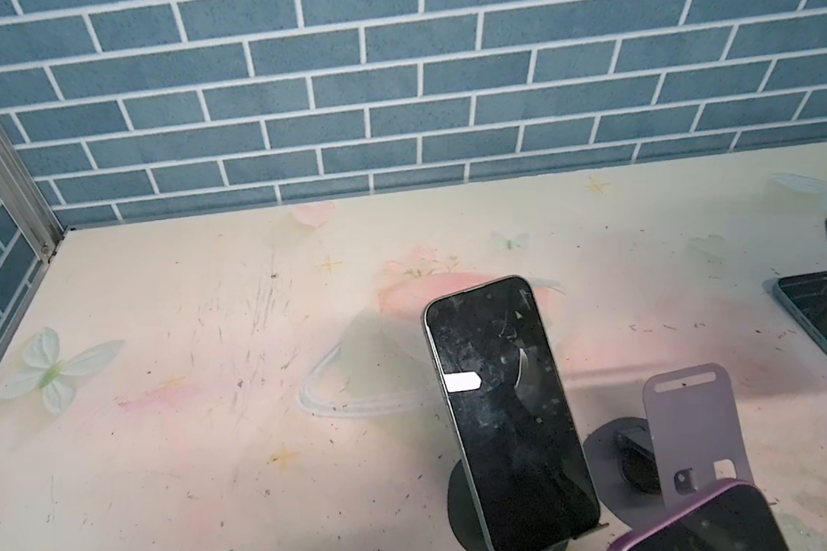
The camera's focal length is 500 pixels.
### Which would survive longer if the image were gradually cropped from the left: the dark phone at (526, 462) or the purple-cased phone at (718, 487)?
the purple-cased phone

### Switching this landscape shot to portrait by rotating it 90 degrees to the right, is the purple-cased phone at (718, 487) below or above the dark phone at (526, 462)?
below

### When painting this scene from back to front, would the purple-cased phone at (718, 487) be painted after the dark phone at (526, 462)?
yes

